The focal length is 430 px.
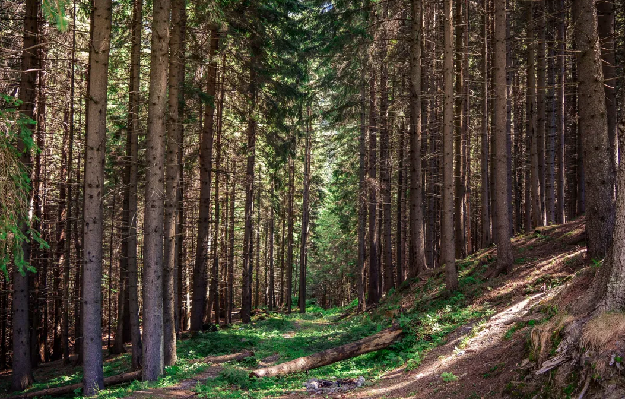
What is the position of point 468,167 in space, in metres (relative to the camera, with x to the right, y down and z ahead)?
(9.13, -1.88, 25.55)

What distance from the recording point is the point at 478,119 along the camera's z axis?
2848 centimetres

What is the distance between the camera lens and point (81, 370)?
52.5 feet

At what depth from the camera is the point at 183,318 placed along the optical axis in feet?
85.8

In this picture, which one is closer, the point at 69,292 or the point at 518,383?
the point at 518,383

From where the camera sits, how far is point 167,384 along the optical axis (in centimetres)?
980

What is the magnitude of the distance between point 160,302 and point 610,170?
1034 centimetres

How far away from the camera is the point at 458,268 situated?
54.5 ft

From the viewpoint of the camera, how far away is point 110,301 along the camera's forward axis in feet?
79.5

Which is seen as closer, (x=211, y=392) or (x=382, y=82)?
(x=211, y=392)

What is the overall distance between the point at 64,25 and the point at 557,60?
2126 cm

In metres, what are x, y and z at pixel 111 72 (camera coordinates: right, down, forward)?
(-7.54, -4.75, 15.68)

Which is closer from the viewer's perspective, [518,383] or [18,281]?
[518,383]

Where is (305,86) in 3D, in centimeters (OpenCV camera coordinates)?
(-43, -710, 2672)

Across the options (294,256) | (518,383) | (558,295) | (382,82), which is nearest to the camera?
(518,383)

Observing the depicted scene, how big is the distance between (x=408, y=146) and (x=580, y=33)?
41.7ft

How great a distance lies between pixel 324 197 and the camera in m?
34.2

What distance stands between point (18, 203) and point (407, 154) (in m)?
20.5

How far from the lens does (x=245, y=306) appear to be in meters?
23.3

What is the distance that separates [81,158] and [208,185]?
6.46 meters

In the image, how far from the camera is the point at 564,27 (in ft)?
64.1

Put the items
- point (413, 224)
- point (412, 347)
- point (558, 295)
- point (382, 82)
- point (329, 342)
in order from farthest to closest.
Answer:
point (382, 82) > point (413, 224) > point (329, 342) > point (412, 347) > point (558, 295)

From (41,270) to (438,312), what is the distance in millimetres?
16571
